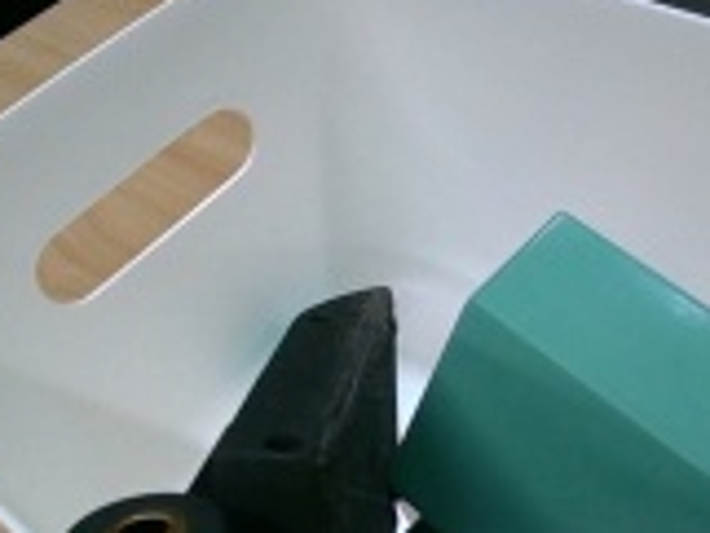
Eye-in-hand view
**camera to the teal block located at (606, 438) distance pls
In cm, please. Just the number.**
8.3

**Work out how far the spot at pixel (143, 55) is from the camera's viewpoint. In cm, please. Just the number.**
28.7

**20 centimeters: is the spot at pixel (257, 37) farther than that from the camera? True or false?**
true

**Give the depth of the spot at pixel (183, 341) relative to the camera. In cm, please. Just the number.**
33.4

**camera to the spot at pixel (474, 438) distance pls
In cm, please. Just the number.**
9.2

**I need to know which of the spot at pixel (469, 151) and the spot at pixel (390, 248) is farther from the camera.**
spot at pixel (390, 248)

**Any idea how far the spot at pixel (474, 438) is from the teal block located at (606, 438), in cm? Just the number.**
1.4

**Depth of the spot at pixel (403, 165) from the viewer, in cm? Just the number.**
34.5

